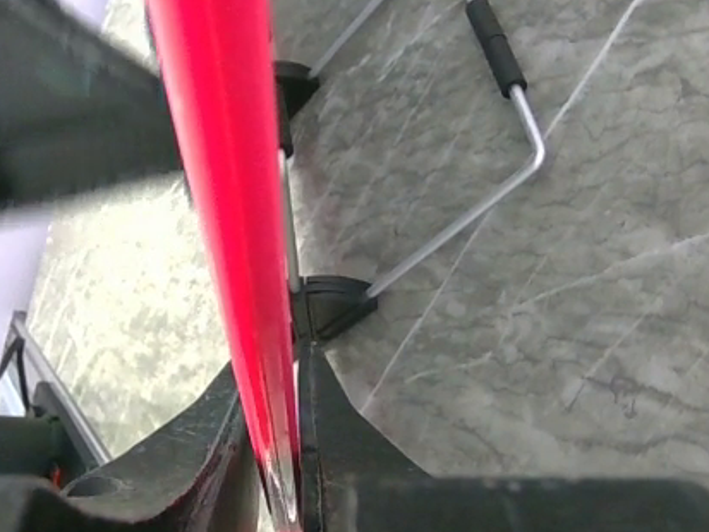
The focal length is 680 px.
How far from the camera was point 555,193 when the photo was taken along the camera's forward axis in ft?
0.816

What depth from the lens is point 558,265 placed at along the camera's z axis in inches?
9.54

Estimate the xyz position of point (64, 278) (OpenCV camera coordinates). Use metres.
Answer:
(-0.311, 0.014, 0.703)

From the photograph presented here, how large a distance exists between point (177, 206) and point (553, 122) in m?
0.326

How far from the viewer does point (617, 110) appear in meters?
0.237

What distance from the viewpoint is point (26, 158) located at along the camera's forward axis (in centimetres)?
19.6

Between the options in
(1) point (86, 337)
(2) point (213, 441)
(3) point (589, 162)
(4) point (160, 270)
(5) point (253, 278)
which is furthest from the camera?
(1) point (86, 337)

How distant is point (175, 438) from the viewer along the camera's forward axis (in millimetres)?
99

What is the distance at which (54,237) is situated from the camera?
2.513 ft

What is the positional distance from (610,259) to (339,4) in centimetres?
23.1

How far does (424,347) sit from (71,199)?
0.495 ft

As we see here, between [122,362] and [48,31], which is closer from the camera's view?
[48,31]

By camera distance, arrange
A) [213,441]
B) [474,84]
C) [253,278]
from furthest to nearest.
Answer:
[474,84] → [213,441] → [253,278]

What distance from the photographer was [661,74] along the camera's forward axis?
227 millimetres

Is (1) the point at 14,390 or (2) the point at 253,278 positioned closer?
(2) the point at 253,278

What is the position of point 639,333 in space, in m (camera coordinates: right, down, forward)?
(0.088, 0.021, 0.216)

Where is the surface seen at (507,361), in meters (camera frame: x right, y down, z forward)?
(0.055, 0.035, 0.250)

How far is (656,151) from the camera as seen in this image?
22.4 centimetres

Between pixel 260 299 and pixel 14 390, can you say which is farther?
pixel 14 390

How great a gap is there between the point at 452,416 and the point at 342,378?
0.069 m

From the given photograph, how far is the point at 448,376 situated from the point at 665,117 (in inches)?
4.72

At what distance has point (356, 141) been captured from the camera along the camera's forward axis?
34.4cm

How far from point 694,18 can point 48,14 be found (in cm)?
19.8
